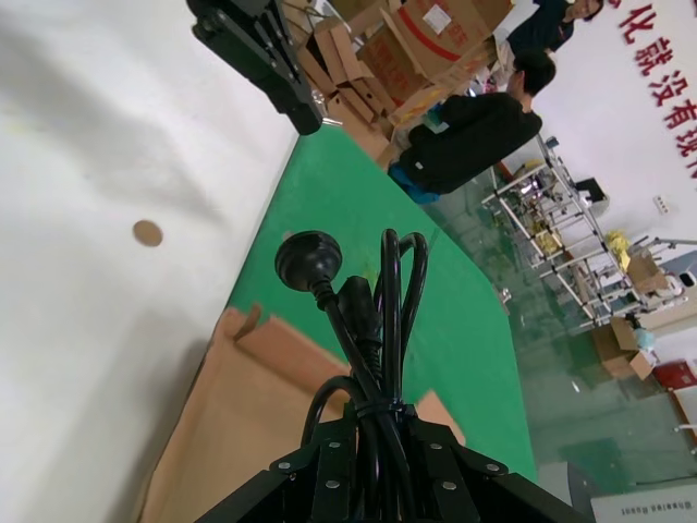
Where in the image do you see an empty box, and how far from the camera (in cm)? column 234, row 437, 33.4 cm
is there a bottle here No
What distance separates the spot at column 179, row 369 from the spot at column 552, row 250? 452.3 cm
